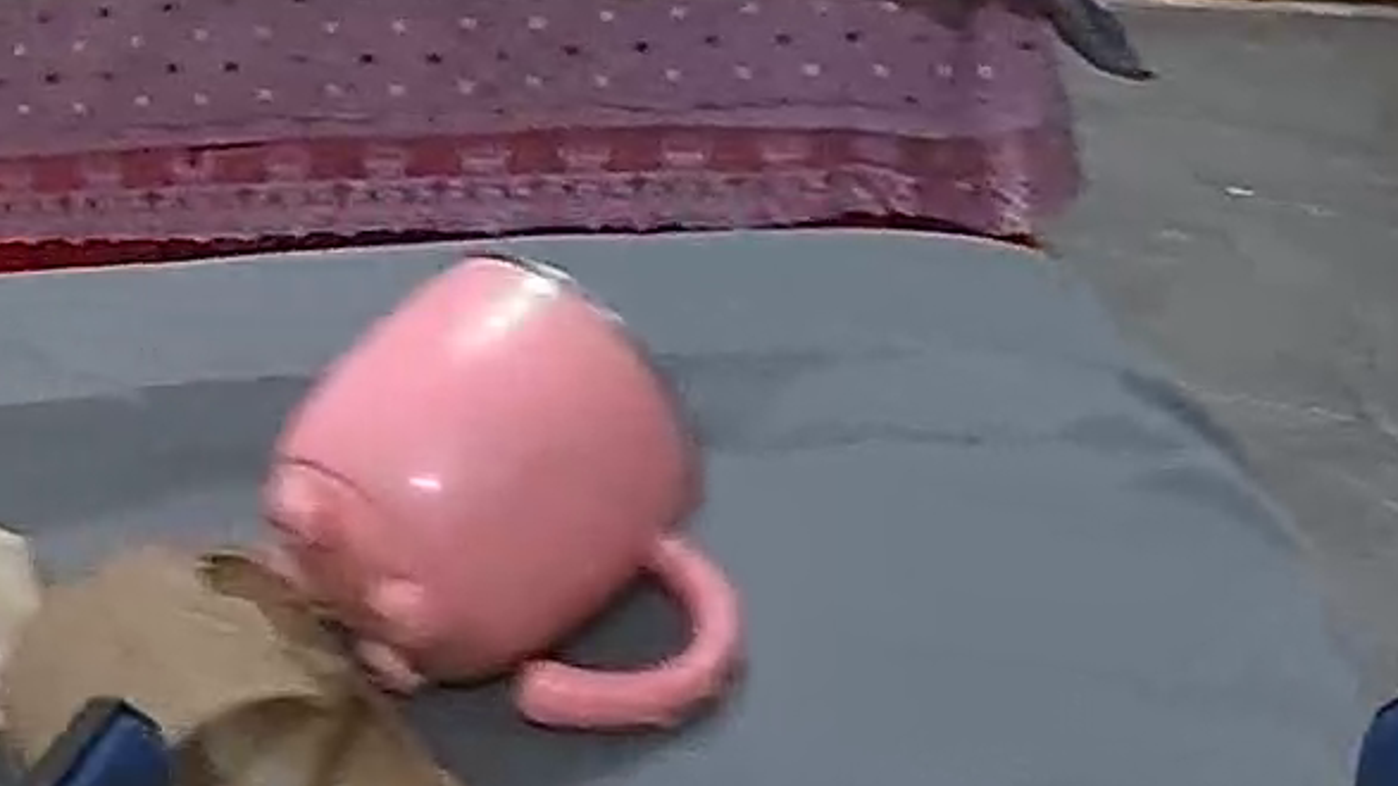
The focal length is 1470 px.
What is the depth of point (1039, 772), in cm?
27.6
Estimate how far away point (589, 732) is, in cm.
28.7
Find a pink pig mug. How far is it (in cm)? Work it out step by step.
Pixel: (494, 458)
Edge pixels: (359, 341), (684, 717)
Apparent span = sqrt((684 - 359)**2 + (717 - 341)**2) = 497 px
Actual span ~ 10.1 cm
Depth = focal length * actual span / apparent span = 1470 * 10.1 / 497 = 29.9 cm
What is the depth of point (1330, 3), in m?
2.521
